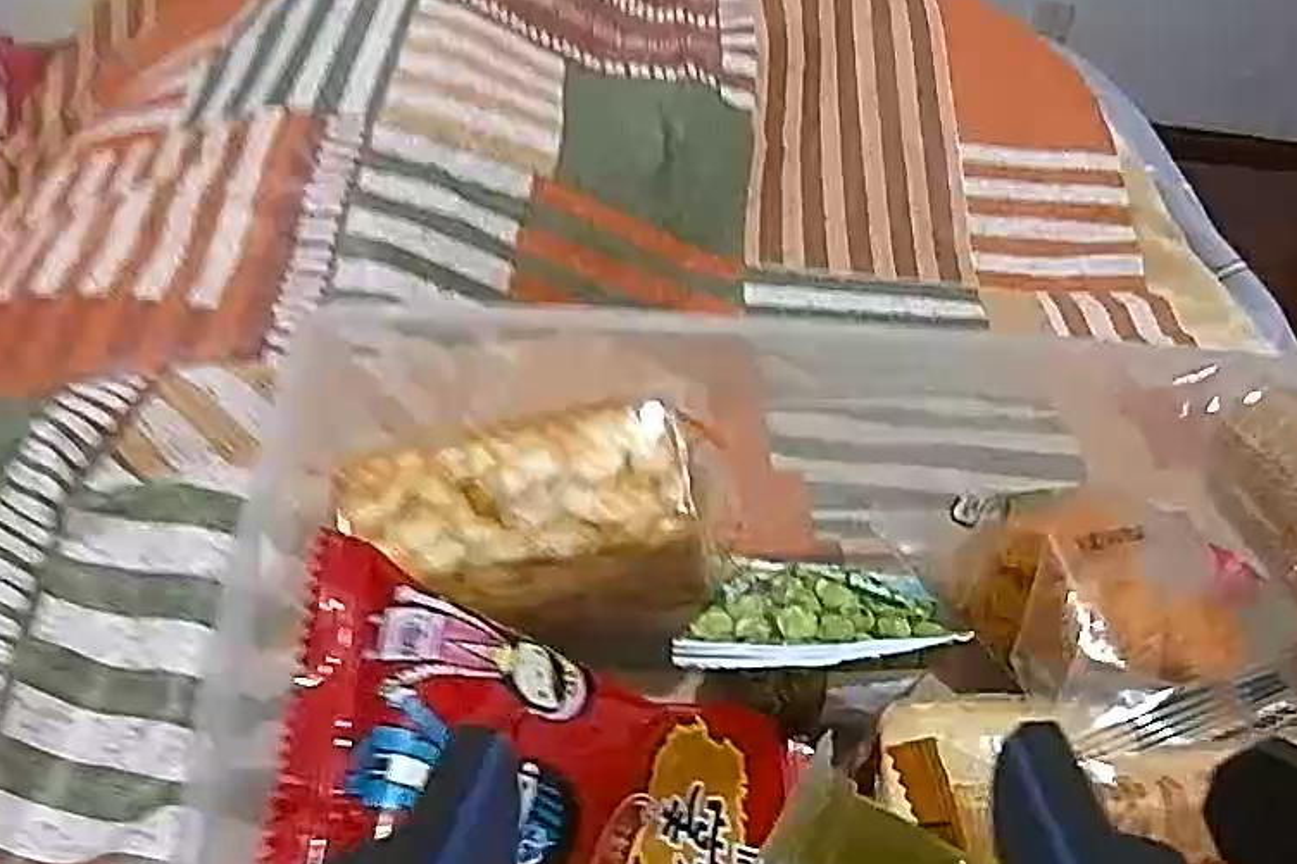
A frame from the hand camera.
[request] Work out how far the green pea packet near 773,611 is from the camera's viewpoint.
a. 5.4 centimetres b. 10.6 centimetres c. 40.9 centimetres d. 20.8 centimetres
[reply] d. 20.8 centimetres
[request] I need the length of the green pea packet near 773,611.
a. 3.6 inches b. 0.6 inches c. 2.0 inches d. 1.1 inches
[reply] c. 2.0 inches
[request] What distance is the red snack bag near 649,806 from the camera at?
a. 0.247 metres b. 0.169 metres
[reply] b. 0.169 metres
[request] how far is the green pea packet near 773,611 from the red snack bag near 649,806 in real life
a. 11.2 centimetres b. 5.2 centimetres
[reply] b. 5.2 centimetres
